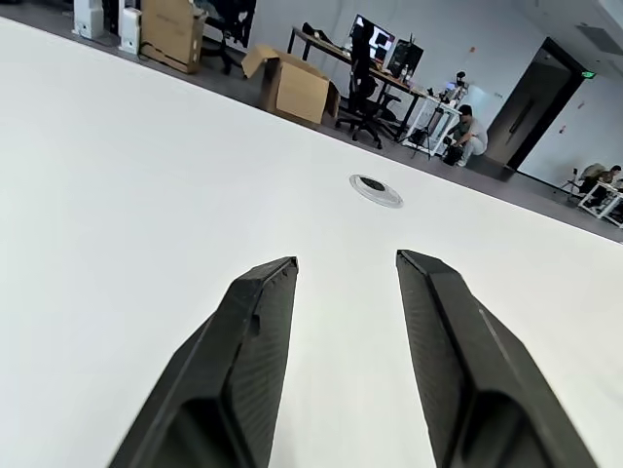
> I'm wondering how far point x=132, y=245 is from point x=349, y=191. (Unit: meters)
approx. 0.257 meters
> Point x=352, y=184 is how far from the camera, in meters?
approx. 0.390 meters
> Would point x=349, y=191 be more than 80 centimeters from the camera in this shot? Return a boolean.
false
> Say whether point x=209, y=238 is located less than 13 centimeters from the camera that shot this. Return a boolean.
false
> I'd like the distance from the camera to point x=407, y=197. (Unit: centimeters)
approx. 43.2 centimeters
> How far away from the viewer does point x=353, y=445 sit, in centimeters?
approx. 12.9 centimeters
